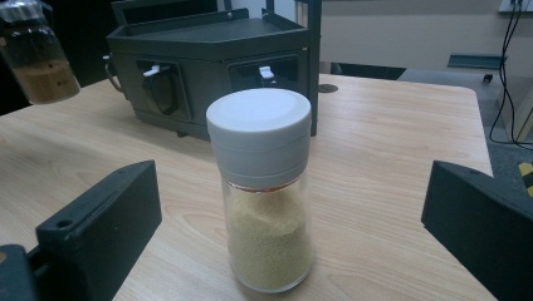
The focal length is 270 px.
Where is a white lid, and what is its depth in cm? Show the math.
Position in the image: (258, 117)
Endpoints: (211, 138), (308, 138)
Size in pixels = 308 - 211 = 97 px
Real size ≈ 6.0 cm
Distance = focal length * real size / size in pixels = 270 * 6.0 / 97 = 16.7 cm
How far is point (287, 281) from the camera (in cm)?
22.2
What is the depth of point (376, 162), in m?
0.38
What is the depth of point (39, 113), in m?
0.62
